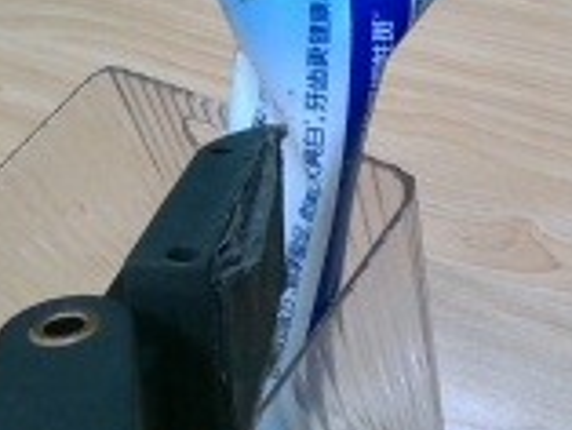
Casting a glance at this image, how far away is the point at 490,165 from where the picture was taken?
1.065ft

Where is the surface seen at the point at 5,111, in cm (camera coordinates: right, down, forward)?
(-14.9, -5.7, 44.5)

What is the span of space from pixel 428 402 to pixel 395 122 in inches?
6.65

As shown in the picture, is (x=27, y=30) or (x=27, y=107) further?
(x=27, y=30)

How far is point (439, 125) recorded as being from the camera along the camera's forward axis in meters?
0.349

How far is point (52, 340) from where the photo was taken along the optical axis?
73mm

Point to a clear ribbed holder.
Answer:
[347, 348]

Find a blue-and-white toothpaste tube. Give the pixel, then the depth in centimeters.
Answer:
(337, 1), 12.8 centimeters

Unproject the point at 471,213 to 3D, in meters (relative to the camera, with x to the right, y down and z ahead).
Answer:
(0.074, -0.001, 0.310)

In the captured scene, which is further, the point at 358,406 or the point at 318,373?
the point at 358,406

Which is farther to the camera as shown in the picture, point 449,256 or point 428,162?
point 428,162

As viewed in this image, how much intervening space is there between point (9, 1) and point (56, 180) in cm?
34.8

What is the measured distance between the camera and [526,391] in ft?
0.829

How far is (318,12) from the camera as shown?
0.420ft

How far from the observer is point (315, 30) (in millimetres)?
129

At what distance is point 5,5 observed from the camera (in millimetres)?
533

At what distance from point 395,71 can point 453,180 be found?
0.277 ft

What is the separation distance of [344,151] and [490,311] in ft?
0.528

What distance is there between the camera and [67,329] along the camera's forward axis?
0.247 feet
